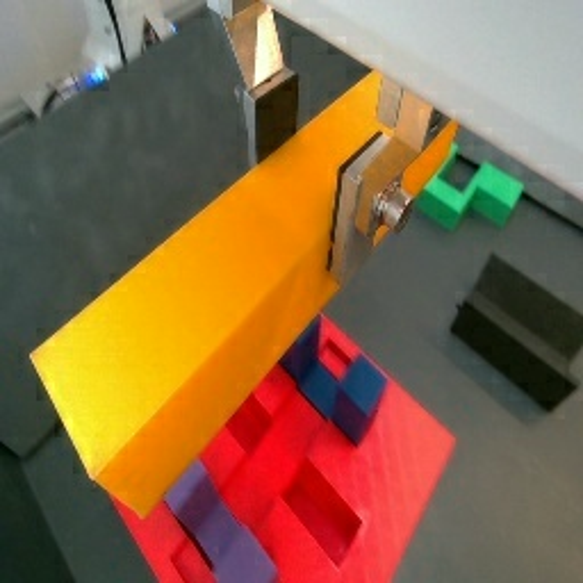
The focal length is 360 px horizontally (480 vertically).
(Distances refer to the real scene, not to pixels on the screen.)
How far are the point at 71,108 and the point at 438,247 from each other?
0.467 metres

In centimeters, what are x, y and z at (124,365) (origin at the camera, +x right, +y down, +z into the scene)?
(-5.1, 1.7, 11.2)

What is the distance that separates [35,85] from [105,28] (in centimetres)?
38.3

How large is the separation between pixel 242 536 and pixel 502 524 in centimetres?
25.6

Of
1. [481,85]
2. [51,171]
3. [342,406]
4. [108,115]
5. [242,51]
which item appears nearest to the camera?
[481,85]

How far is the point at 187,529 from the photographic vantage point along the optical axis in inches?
10.85

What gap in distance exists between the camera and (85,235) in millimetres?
391

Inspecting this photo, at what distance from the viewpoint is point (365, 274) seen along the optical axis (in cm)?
47.0

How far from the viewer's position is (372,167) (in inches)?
4.75

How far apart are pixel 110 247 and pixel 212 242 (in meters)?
0.319

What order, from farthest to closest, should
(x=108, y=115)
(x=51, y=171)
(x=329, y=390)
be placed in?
(x=108, y=115)
(x=51, y=171)
(x=329, y=390)

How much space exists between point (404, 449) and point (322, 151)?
0.232 metres

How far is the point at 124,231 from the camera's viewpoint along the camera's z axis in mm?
413

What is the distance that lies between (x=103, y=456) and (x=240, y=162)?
1.405 feet

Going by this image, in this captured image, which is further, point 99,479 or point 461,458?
point 461,458

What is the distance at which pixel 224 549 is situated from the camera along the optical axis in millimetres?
289

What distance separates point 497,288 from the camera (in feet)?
1.420

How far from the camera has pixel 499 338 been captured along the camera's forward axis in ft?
1.249

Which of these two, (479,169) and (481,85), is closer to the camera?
(481,85)

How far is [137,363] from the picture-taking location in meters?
0.113

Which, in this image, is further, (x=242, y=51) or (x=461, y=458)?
(x=461, y=458)

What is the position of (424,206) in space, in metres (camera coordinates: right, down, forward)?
(0.202, -0.095, 0.512)

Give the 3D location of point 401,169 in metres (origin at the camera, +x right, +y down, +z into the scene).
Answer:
(0.040, -0.032, 0.121)
